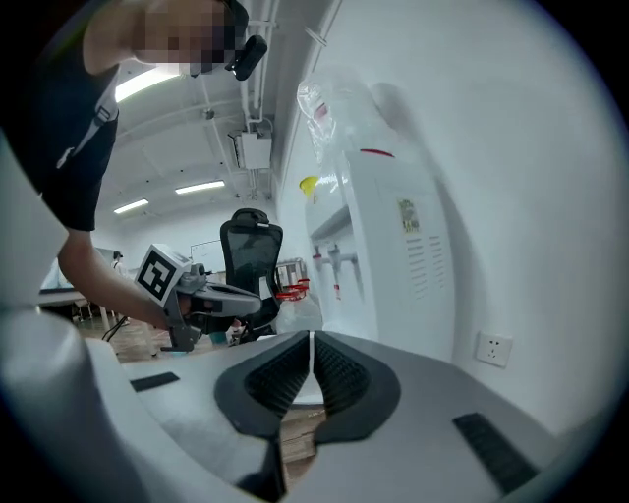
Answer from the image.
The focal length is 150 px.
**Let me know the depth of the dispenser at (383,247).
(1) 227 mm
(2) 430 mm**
(1)

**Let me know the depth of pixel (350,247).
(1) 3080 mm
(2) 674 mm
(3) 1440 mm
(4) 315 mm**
(4)

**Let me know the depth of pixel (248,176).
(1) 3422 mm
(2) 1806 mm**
(1)

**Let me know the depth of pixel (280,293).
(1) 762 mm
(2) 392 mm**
(1)

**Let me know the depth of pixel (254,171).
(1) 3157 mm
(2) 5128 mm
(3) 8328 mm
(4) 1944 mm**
(1)

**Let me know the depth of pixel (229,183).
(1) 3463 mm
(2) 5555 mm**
(1)

